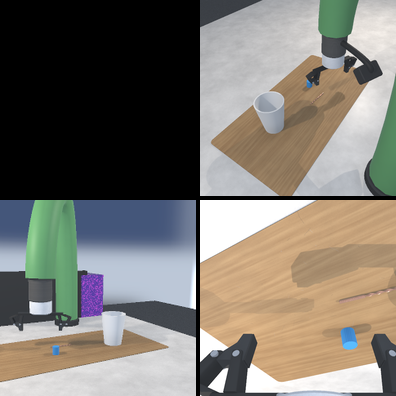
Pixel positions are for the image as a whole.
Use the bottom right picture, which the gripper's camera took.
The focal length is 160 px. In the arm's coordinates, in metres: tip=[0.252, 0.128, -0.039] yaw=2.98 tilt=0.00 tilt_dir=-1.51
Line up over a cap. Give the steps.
Cap: pixel (349, 338)
Going straight down, the gripper lands at: (314, 299)
Offset right in the image: about 0.041 m
Offset up in the image: about -0.046 m
Image right, in the arm's axes = (cos(yaw), sin(yaw)) = (cos(2.98), sin(2.98)) = (-0.987, 0.161)
Image up, in the arm's axes = (-sin(yaw), cos(yaw)) = (-0.161, -0.987)
Move = offset right * image right + offset up * image up = 0.041 * (-0.987, 0.161) + (-0.046) * (-0.161, -0.987) = (-0.033, 0.052) m
Target = tip + move = (0.252, 0.128) + (-0.033, 0.052) = (0.219, 0.180) m
Length of the move = sqrt((-0.033)^2 + 0.052^2) = 0.062 m
Lined up before the move (within 0.02 m)? 0.062 >= 0.02, so no
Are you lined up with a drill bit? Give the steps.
Drill bit: pixel (367, 295)
Going straight down, the gripper lands at: (314, 299)
Offset right in the image: about 0.054 m
Offset up in the image: about 0.008 m
Image right, in the arm's axes = (cos(yaw), sin(yaw)) = (cos(2.98), sin(2.98)) = (-0.987, 0.161)
Image up, in the arm's axes = (-sin(yaw), cos(yaw)) = (-0.161, -0.987)
Move = offset right * image right + offset up * image up = 0.054 * (-0.987, 0.161) + 0.008 * (-0.161, -0.987) = (-0.055, 0.001) m
Target = tip + move = (0.252, 0.128) + (-0.055, 0.001) = (0.197, 0.129) m
Length of the move = sqrt((-0.055)^2 + 0.001^2) = 0.055 m
Lined up (within 0.02 m)? 0.055 >= 0.02, so no
